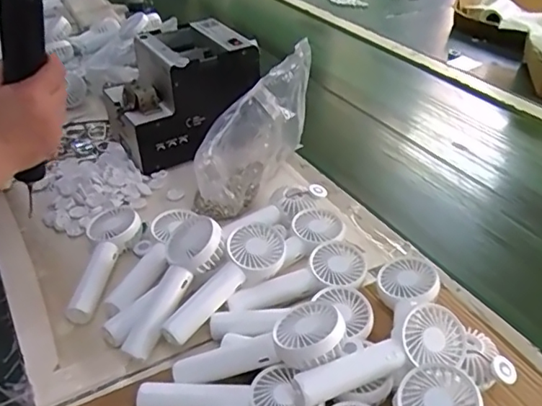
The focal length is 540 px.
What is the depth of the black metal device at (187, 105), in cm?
74.5
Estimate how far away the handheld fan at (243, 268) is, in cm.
50.8
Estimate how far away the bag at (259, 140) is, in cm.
65.5
